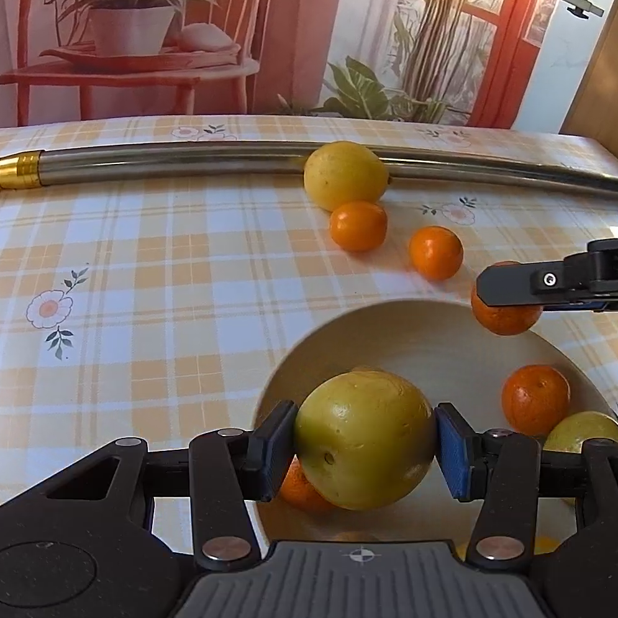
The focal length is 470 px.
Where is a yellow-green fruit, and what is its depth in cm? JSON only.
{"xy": [364, 438], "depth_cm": 11.8}
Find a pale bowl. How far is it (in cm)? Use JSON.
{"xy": [433, 353], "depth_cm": 26.0}
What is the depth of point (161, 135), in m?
0.39
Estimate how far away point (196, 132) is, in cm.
40.6
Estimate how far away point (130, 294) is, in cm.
25.4
